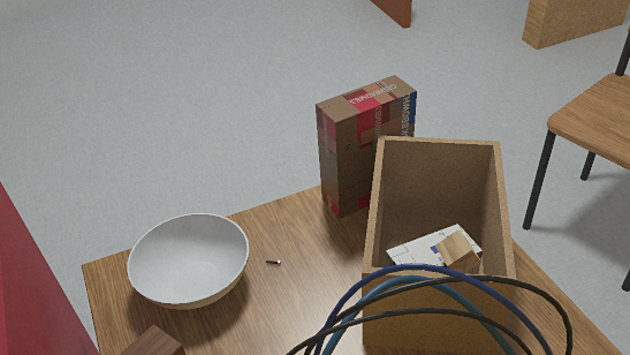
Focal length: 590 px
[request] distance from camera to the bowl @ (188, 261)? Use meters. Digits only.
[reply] 1.022
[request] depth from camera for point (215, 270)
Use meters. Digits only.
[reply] 1.003
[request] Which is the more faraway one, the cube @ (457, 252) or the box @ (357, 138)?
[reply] box
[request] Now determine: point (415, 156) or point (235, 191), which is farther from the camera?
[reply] point (235, 191)
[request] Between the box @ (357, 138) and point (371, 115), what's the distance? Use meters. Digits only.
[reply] 0.045
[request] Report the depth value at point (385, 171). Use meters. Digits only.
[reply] 1.023
